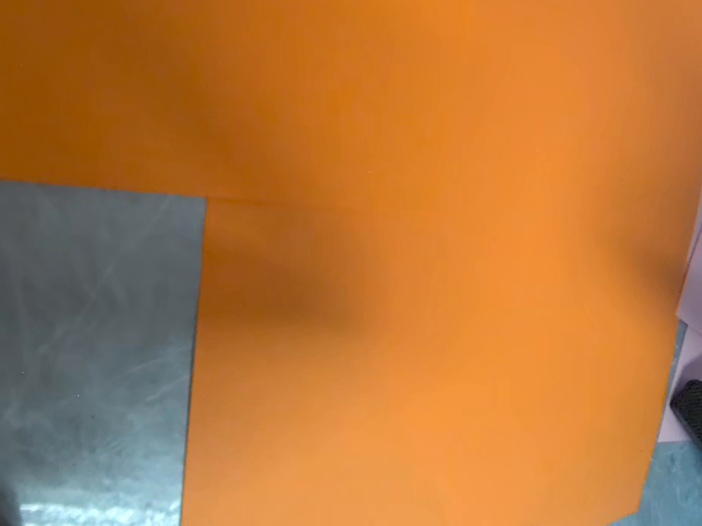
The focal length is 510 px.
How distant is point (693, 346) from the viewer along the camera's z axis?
247 millimetres

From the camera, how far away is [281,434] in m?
0.12

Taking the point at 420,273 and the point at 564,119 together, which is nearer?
the point at 420,273

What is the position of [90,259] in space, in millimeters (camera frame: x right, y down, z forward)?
(-49, -1, 90)

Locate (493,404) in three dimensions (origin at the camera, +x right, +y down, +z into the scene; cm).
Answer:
(4.3, 4.2, 16.9)

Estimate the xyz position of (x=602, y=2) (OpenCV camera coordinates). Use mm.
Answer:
(74, -74, 170)

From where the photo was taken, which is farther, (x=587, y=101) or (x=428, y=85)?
(x=587, y=101)

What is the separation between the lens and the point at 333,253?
4.86 inches

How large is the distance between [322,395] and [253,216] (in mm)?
47

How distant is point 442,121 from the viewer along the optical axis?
13.8 centimetres

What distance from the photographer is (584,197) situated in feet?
0.59

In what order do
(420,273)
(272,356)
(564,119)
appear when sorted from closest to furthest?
(272,356), (420,273), (564,119)

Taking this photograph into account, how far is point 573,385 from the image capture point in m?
0.20

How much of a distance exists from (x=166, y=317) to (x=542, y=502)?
15.7 cm

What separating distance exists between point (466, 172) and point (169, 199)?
0.08 metres

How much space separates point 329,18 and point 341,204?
0.04 meters

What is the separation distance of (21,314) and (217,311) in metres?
0.04

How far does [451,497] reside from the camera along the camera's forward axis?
16.4cm

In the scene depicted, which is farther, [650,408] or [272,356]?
[650,408]

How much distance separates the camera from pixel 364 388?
136 millimetres

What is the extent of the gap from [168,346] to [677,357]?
222mm

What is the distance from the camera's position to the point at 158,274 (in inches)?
3.87

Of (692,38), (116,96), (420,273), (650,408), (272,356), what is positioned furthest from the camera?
(650,408)
